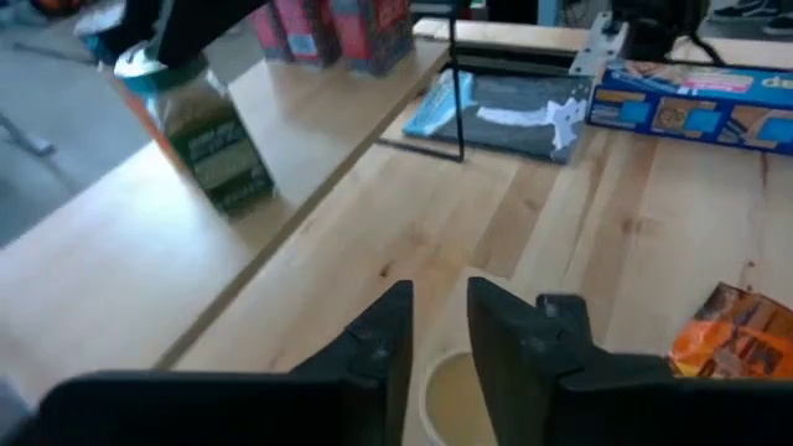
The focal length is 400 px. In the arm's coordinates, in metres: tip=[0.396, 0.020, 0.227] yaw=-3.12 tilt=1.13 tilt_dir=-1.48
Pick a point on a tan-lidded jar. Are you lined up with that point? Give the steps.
Tan-lidded jar: at (452, 397)
Spot straight below the gripper: (457, 437)
Offset right in the picture ≈ -0.001 m
Offset up in the picture ≈ 0.019 m
Picture right, in the arm's axes = (cos(yaw), sin(yaw)) = (cos(-3.12), sin(-3.12)) = (-1.000, -0.022)
Picture up, in the arm's axes = (-sin(yaw), cos(yaw)) = (0.022, -1.000)
Move = offset right × picture right + offset up × picture up = -0.001 × (-1.000, -0.022) + 0.019 × (0.022, -1.000) = (0.001, -0.019) m
Target = tip + move = (0.396, 0.020) + (0.001, -0.019) = (0.397, 0.001) m
Distance to move = √(0.001² + (-0.019)²) = 0.019 m
Lined up (within 0.02 m)? 0.019 < 0.02, so yes
